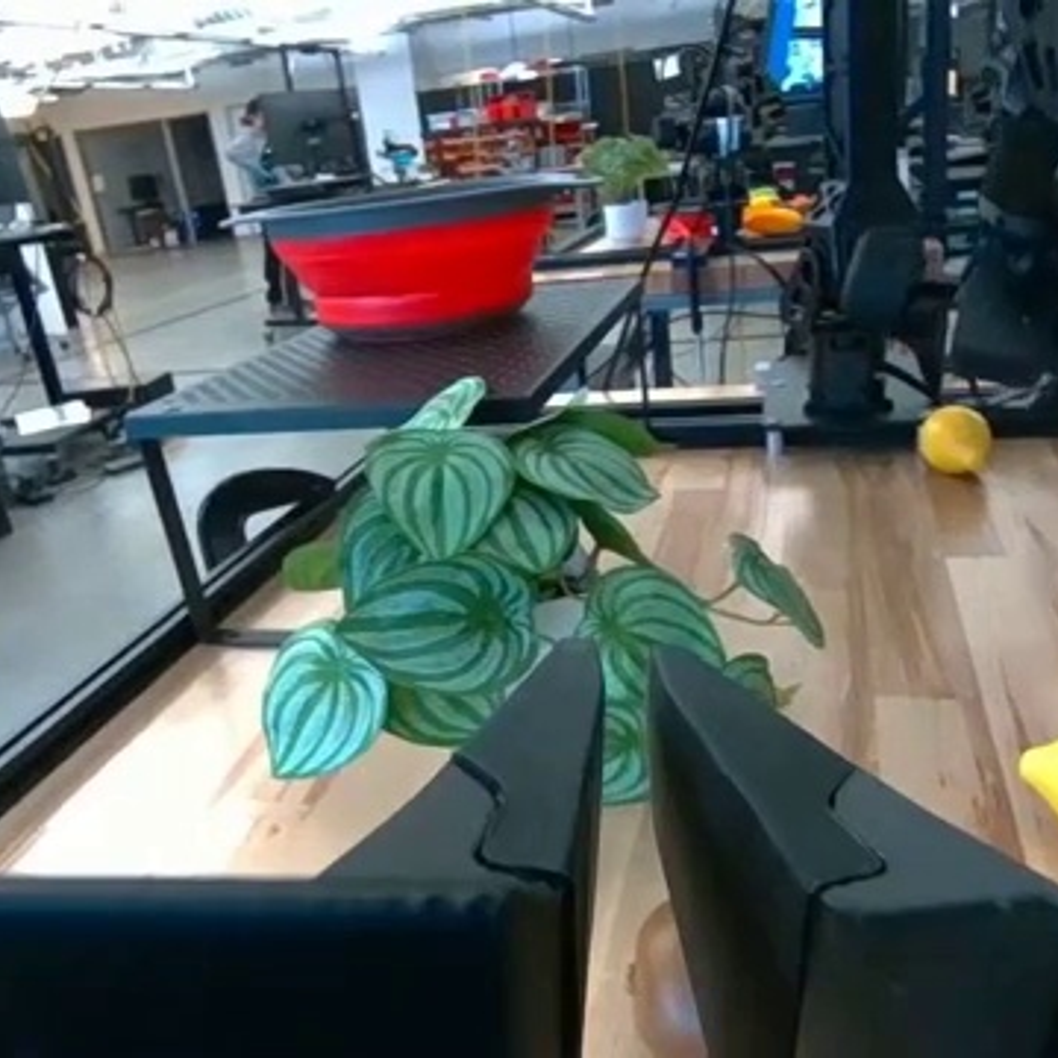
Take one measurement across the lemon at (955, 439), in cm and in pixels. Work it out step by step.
Actual size ≈ 4.9 cm
Opposite edges: (918, 439), (991, 439)
Size in the image = 991 − 918 = 73 px
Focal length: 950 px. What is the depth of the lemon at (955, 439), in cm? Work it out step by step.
Depth = focal length × actual size ÷ size in the image = 950 × 4.9 ÷ 73 = 63.8 cm
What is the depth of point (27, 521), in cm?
373.6
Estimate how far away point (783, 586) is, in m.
0.399
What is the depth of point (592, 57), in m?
3.717
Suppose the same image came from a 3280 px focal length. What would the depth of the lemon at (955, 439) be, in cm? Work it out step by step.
Depth = focal length × actual size ÷ size in the image = 3280 × 4.9 ÷ 73 = 220.2 cm
